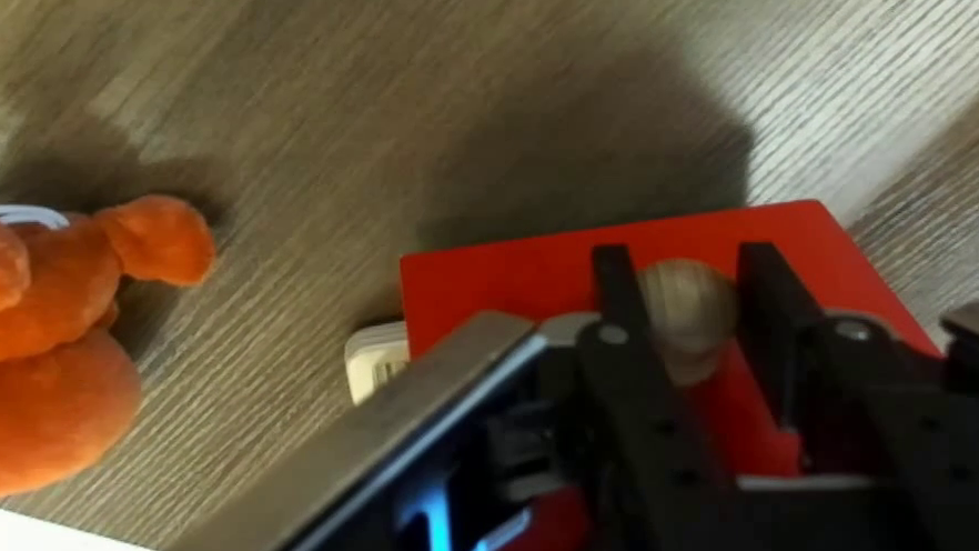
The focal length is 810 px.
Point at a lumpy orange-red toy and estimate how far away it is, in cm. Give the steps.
Pixel: (28, 376)
Edge pixels: (45, 223), (62, 477)
Span in the image = √((62 − 45)² + (477 − 223)²) = 255 px
Real span ≈ 5.7 cm
Distance from the camera = focal length × real span / span in the image = 810 × 5.7 / 255 = 18.1 cm
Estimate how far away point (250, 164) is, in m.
0.199
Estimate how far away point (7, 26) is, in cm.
17.0
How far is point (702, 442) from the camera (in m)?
0.094
